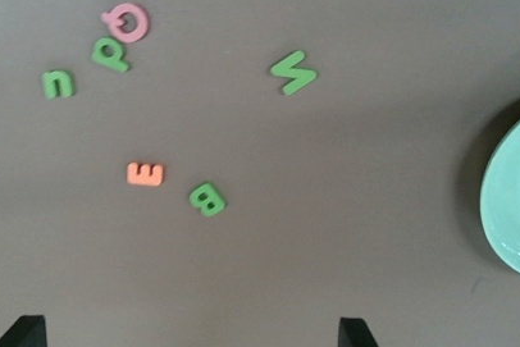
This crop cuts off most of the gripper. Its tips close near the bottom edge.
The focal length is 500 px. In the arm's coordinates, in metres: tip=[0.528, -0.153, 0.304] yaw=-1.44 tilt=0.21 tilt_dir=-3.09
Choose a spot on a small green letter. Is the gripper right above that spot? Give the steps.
Small green letter: pixel (206, 197)
Going straight down, the gripper lands at: (216, 127)
Offset right in the picture ~ -0.011 m
Offset up in the picture ~ -0.068 m
Picture right, in the arm's axes = (cos(yaw), sin(yaw)) = (cos(-1.44), sin(-1.44)) = (0.130, -0.991)
Picture up, in the arm's axes = (-sin(yaw), cos(yaw)) = (0.991, 0.130)
Move = offset right * picture right + offset up * picture up = -0.011 * (0.130, -0.991) + (-0.068) * (0.991, 0.130) = (-0.069, 0.002) m
Goal = tip + move = (0.528, -0.153) + (-0.069, 0.002) = (0.459, -0.151) m
Length of the move = sqrt((-0.069)**2 + 0.002**2) = 0.069 m
Lined up (within 0.02 m)? 0.069 >= 0.02, so no
